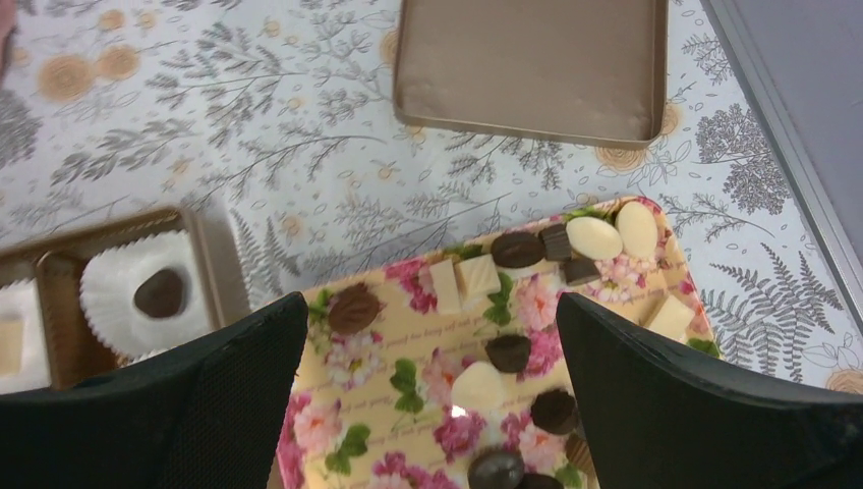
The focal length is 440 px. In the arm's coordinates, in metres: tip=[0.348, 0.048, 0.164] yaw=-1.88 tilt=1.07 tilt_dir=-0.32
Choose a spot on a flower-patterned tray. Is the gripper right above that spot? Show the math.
Flower-patterned tray: pixel (376, 433)
Spot straight below the gripper: (432, 319)
Offset right in the image ≈ -0.036 m
Offset up in the image ≈ -0.074 m
Image right, in the arm's axes = (cos(yaw), sin(yaw)) = (cos(-1.88), sin(-1.88)) = (-0.304, -0.953)
Image up, in the arm's axes = (-sin(yaw), cos(yaw)) = (0.953, -0.304)
Move = offset right × image right + offset up × image up = -0.036 × (-0.304, -0.953) + (-0.074) × (0.953, -0.304) = (-0.060, 0.057) m
Goal = tip + move = (0.348, 0.048) + (-0.060, 0.057) = (0.288, 0.105) m
Length of the move = √((-0.060)² + 0.057²) = 0.083 m
Lined up (within 0.02 m)? 0.083 ≥ 0.02, so no
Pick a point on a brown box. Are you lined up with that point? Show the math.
Brown box: pixel (543, 70)
Spot straight below the gripper: (432, 319)
Offset right in the image ≈ 0.087 m
Offset up in the image ≈ 0.192 m
Image right, in the arm's axes = (cos(yaw), sin(yaw)) = (cos(-1.88), sin(-1.88)) = (-0.304, -0.953)
Image up, in the arm's axes = (-sin(yaw), cos(yaw)) = (0.953, -0.304)
Move = offset right × image right + offset up × image up = 0.087 × (-0.304, -0.953) + 0.192 × (0.953, -0.304) = (0.157, -0.141) m
Goal = tip + move = (0.348, 0.048) + (0.157, -0.141) = (0.505, -0.093) m
Length of the move = √(0.157² + (-0.141)²) = 0.211 m
Lined up (within 0.02 m)? 0.211 ≥ 0.02, so no
